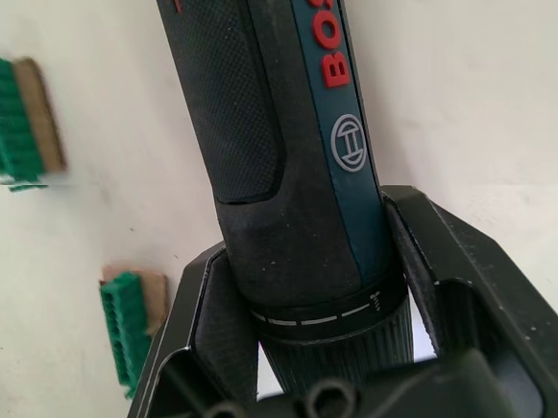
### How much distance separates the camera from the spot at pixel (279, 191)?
~68 millimeters

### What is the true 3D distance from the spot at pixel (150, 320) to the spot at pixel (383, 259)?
~111 millimeters

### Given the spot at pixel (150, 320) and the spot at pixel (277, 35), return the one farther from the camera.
the spot at pixel (150, 320)

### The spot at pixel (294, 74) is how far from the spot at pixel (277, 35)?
~7 millimeters

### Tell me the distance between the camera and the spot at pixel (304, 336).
~76 millimeters

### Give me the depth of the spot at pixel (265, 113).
~65 millimeters

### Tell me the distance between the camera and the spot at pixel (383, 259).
~75 millimeters

